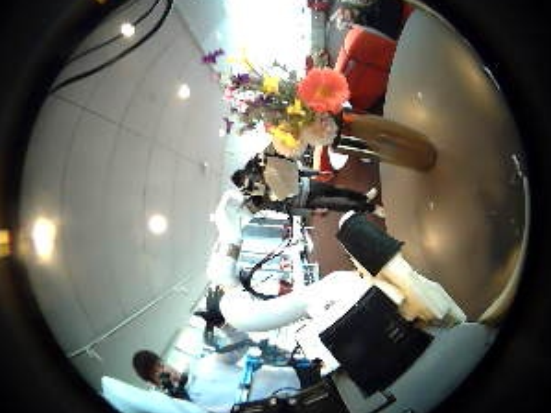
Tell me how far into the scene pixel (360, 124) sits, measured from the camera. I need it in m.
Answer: 0.22
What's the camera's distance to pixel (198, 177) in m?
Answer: 2.62
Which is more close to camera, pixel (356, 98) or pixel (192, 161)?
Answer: pixel (356, 98)
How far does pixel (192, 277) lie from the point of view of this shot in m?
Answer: 2.37
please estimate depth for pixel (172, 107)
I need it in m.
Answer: 1.66
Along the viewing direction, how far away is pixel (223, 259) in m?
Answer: 0.38
